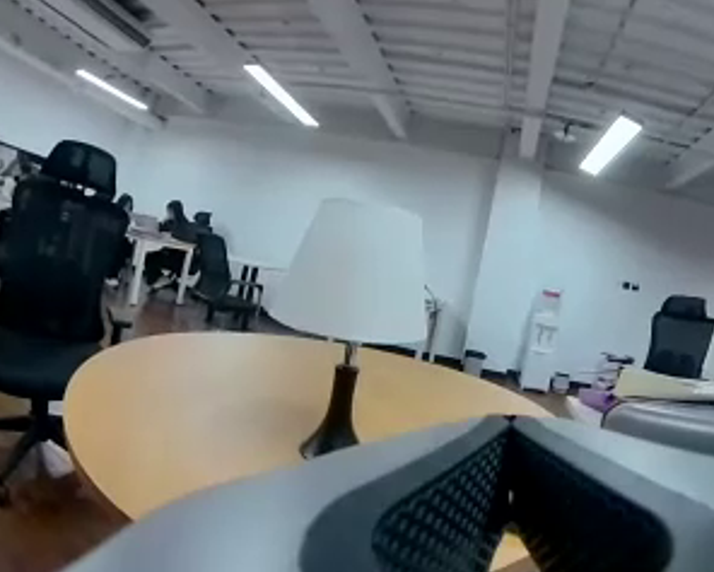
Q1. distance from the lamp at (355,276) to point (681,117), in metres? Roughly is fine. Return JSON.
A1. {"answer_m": 3.7}

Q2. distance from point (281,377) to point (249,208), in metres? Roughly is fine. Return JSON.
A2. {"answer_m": 4.7}

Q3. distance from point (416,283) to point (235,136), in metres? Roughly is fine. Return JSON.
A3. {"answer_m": 5.6}

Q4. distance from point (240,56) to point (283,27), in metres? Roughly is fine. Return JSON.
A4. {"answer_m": 0.9}

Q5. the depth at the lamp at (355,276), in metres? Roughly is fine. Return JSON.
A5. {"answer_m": 0.4}

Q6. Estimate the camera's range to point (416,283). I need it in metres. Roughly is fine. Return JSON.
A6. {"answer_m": 0.5}

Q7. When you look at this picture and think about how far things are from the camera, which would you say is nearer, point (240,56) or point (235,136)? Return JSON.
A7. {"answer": "point (240,56)"}

